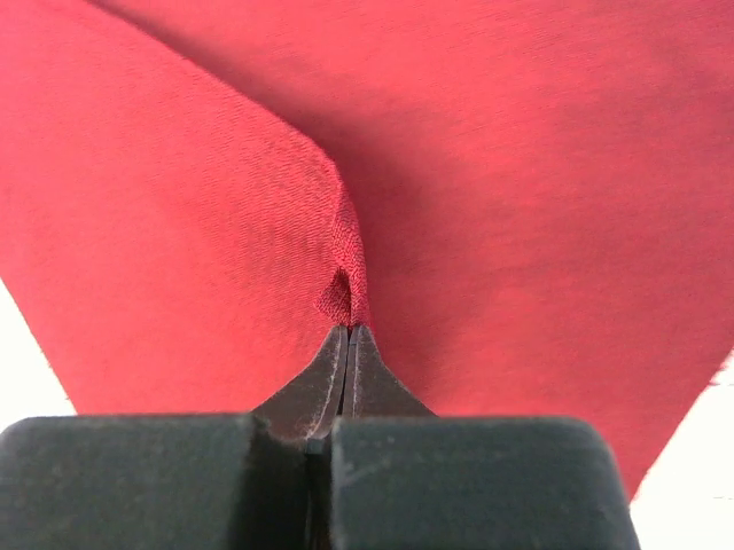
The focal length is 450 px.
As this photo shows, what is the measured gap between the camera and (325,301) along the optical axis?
20.9 cm

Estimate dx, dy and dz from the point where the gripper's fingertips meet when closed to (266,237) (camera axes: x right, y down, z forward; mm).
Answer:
(-42, -38, 60)

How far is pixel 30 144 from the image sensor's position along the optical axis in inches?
8.35

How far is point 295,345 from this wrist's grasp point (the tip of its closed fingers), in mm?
81

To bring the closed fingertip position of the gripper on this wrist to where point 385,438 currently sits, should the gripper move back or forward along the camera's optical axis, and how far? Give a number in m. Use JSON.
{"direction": "back", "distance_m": 0.116}

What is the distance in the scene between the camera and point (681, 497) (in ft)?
0.77

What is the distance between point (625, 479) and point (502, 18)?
0.759 ft

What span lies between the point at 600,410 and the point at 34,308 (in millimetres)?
293

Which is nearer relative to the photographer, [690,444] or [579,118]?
[579,118]

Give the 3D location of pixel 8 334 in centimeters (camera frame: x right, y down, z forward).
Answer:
(-20.0, 3.1, 24.6)

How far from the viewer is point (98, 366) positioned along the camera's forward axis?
235 mm

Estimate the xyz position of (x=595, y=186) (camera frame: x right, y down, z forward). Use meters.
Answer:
(0.101, -0.041, 0.200)

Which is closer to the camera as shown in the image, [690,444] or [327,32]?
[327,32]

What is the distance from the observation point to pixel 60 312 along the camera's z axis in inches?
9.09

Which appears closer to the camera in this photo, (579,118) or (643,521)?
(579,118)

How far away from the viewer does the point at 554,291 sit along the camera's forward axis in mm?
212

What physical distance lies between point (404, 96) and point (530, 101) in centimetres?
5.5

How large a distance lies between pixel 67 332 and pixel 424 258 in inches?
7.46

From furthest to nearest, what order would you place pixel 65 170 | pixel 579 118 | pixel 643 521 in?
pixel 643 521 → pixel 65 170 → pixel 579 118

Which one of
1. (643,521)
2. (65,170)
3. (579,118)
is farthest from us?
(643,521)

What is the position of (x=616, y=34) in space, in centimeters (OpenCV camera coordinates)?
(10.3, -10.1, 18.5)

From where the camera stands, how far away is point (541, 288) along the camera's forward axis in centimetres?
21.2

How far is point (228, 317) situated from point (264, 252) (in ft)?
0.13

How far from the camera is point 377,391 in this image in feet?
0.30

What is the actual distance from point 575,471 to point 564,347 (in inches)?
8.01

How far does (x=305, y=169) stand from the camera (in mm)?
199

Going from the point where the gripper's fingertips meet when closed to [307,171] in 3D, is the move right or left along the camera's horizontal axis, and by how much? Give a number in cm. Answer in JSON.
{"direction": "left", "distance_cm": 2.1}
